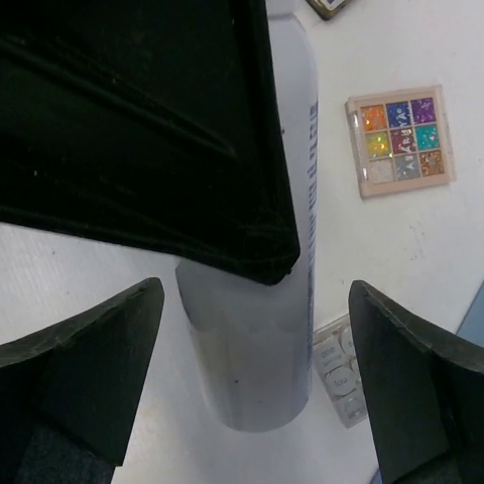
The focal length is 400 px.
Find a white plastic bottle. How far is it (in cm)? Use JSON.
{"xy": [250, 327], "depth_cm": 11.1}
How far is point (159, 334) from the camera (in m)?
0.268
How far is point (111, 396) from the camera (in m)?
0.105
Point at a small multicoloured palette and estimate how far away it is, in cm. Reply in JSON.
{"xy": [397, 128], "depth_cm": 28.5}
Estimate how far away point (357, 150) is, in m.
0.282
